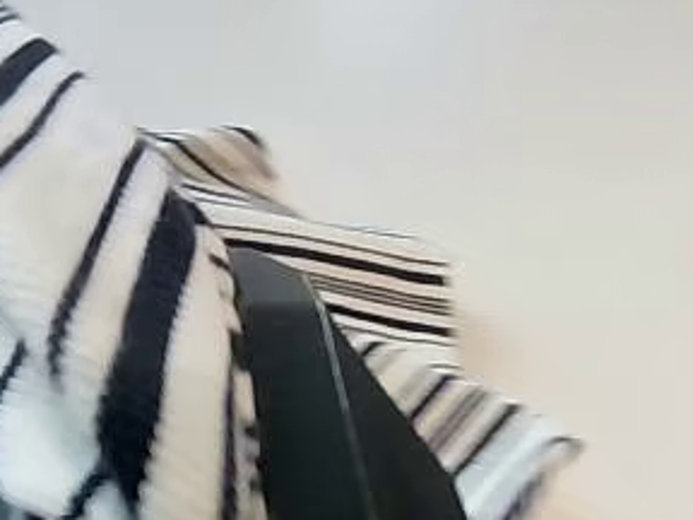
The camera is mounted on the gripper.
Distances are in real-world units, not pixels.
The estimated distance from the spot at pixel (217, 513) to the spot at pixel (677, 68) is 39.2 cm.
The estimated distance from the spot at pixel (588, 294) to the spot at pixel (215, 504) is 23.1 cm.
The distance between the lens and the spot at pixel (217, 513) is 6.3 cm.
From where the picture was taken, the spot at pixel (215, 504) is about 6.3 cm away.
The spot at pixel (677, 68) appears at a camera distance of 39.6 cm.
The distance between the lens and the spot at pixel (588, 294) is 27.4 cm.
